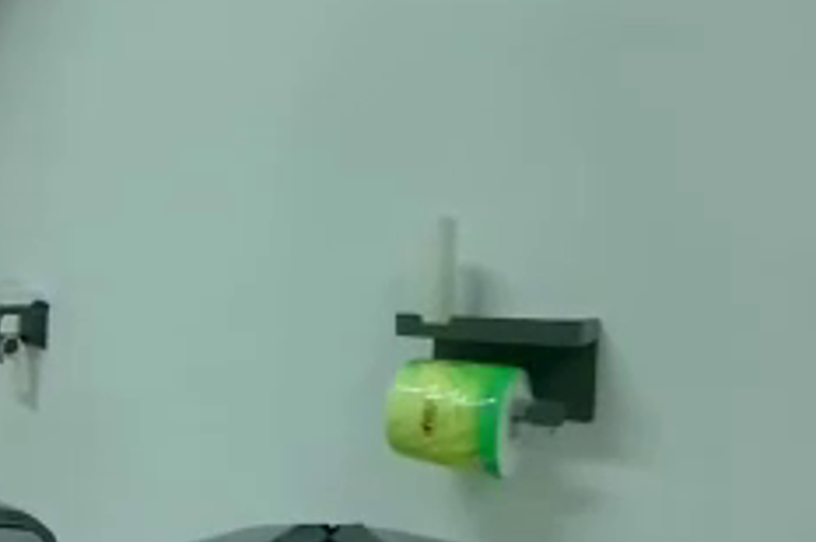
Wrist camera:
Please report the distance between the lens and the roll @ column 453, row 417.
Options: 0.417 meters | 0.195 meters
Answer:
0.417 meters
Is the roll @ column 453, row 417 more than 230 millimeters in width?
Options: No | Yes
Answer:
No
